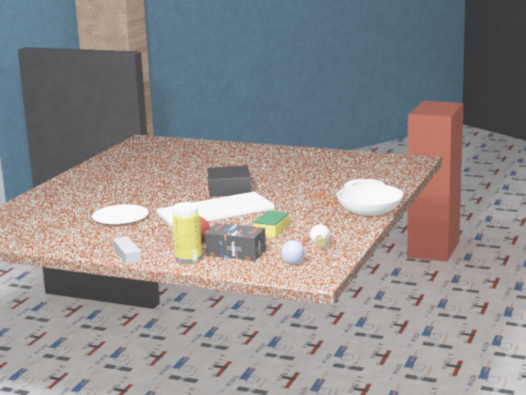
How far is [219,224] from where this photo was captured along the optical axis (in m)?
2.537

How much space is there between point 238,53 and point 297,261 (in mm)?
3116

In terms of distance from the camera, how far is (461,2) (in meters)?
6.216

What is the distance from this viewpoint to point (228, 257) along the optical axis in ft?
8.136

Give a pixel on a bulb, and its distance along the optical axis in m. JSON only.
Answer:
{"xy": [320, 234], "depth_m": 2.510}

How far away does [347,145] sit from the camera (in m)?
5.971

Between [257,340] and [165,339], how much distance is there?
13.39 inches

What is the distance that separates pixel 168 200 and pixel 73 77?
104.2 centimetres

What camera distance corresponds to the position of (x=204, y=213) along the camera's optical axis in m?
2.755

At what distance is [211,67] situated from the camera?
5304 millimetres

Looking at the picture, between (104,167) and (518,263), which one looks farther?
(518,263)

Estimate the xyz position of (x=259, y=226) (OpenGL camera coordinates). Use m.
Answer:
(-0.010, -0.076, -2.616)

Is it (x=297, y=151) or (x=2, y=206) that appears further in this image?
(x=297, y=151)

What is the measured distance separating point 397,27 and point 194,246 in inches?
150.70

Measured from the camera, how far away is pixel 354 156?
328.5cm

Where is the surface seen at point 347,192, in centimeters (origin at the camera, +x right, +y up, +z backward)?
(23.6, 1.3, -282.2)

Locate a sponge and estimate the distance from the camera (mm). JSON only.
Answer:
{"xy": [273, 222], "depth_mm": 2606}

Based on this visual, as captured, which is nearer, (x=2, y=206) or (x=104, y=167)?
(x=2, y=206)

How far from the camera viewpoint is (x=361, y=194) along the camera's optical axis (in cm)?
283.8
